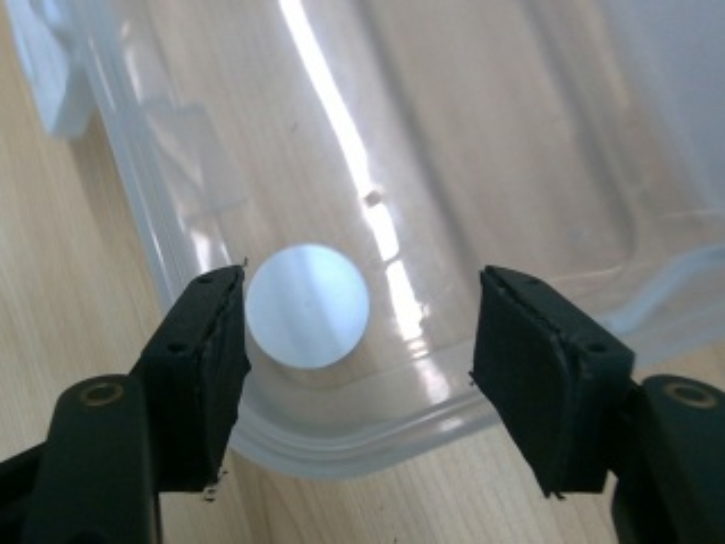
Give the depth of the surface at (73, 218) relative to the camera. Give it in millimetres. About 208 mm.
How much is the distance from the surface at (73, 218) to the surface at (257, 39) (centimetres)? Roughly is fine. It's about 12 cm.
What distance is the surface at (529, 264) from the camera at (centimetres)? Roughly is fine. Maybe 22 cm.
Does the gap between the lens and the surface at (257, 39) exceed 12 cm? yep
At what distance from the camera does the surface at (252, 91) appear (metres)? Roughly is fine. 0.22 m from the camera.
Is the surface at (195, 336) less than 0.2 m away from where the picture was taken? yep
